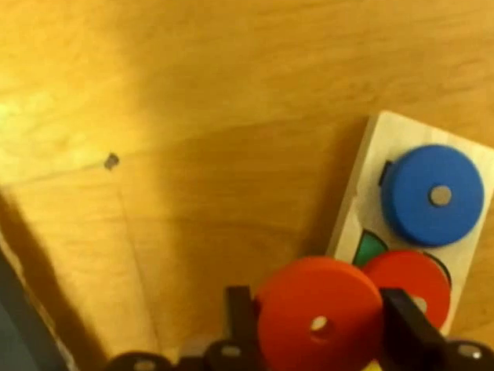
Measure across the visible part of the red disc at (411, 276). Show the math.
Physical size ≈ 3.2 cm
Opposite edges: (380, 254), (450, 303)
Apparent size = √((450 − 380)² + (303 − 254)²) = 85 px
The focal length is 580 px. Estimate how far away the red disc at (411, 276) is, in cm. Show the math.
Depth = focal length × physical size ÷ apparent size = 580 × 3.2 ÷ 85 = 21.8 cm
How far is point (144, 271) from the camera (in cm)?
22.3
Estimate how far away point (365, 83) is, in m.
0.23
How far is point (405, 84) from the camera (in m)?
0.23
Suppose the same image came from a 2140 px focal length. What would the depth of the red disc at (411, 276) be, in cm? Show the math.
Depth = focal length × physical size ÷ apparent size = 2140 × 3.2 ÷ 85 = 80.6 cm
